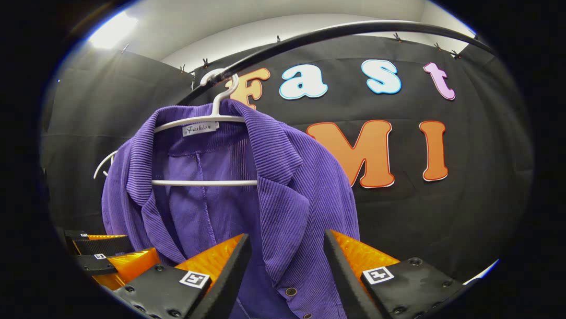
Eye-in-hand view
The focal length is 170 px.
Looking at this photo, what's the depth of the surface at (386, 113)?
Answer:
Roughly 62.9 cm
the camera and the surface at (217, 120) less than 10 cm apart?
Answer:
No
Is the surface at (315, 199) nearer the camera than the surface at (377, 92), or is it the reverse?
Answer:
The surface at (315, 199)
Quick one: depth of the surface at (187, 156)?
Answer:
Roughly 22.7 cm
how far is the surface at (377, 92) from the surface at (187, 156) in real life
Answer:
Roughly 80.9 cm
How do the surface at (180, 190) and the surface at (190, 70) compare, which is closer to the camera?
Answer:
The surface at (180, 190)
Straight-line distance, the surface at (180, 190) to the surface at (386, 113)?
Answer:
Roughly 80.2 cm
